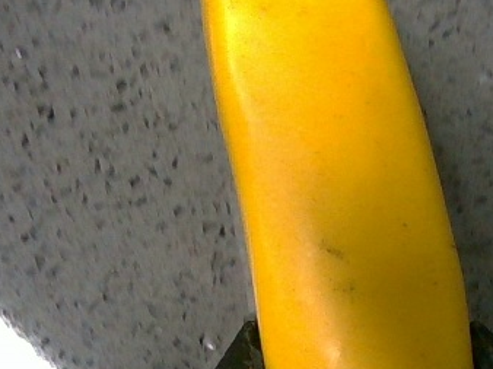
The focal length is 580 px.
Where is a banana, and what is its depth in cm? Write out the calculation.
Position in the image: (340, 228)
Endpoints: (243, 217), (442, 192)
Apparent size = √((442 − 243)² + (217 − 192)²) = 201 px
True size ≈ 3.0 cm
Distance = focal length × true size ÷ apparent size = 580 × 3.0 ÷ 201 = 8.7 cm
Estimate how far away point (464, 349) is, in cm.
8.3
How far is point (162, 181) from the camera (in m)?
0.120
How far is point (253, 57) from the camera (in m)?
0.084
